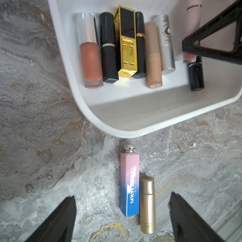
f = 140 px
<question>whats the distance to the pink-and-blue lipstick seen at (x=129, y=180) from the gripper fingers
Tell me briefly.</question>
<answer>From the end effector fingertips to the pink-and-blue lipstick seen at (x=129, y=180) it is 7.0 cm.</answer>
